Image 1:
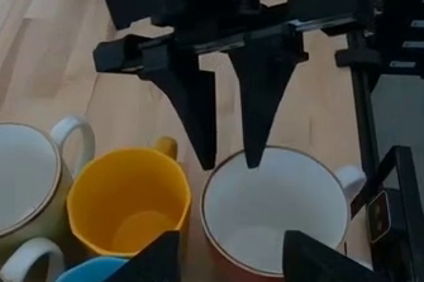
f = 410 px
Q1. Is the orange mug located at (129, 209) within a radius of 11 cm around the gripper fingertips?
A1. No.

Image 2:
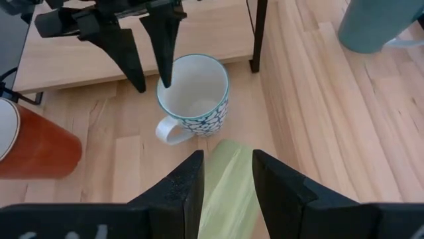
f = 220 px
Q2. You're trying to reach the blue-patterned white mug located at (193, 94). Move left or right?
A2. Left.

